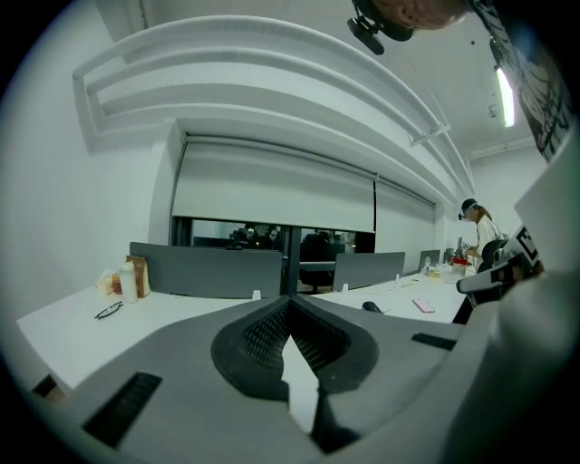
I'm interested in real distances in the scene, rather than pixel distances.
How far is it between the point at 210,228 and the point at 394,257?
1.466 m

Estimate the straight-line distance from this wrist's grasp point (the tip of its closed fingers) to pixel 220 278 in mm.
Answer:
602

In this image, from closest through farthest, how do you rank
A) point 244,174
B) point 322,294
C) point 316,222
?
point 322,294, point 244,174, point 316,222

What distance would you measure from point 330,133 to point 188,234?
132.0 centimetres

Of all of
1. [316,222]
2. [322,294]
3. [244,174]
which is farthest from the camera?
[316,222]

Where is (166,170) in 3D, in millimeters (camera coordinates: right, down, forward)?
(-748, -366, 635)

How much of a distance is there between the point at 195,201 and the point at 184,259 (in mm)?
445

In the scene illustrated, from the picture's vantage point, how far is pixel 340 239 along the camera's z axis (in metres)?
1.186

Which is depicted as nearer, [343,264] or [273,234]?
[343,264]

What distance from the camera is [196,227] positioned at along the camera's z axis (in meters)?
0.934

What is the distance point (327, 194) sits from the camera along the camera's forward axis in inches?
42.29

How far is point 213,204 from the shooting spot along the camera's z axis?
0.837 meters

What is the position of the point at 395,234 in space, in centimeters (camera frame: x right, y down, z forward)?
(121.1, 4.4, 131.8)

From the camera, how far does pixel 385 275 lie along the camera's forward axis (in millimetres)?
908

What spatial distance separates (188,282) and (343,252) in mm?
1179

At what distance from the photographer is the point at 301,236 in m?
1.048

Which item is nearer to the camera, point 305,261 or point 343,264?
point 343,264

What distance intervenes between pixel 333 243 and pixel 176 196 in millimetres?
1276

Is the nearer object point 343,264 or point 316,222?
point 343,264

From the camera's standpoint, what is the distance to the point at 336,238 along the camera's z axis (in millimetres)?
1174

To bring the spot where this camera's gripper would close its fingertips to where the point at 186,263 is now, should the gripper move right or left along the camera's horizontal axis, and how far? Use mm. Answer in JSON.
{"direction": "left", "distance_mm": 478}

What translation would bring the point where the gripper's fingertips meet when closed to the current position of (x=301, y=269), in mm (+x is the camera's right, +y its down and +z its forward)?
(96, 262, 959)

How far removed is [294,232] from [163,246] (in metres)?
0.818

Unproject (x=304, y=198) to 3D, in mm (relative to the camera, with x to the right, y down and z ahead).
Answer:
(126, -239, 1018)

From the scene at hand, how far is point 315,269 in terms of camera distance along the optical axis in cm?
109.5

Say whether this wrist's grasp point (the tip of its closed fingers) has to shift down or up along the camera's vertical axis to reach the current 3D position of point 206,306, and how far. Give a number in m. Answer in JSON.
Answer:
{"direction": "down", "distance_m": 0.281}

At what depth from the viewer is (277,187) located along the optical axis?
37.80 inches
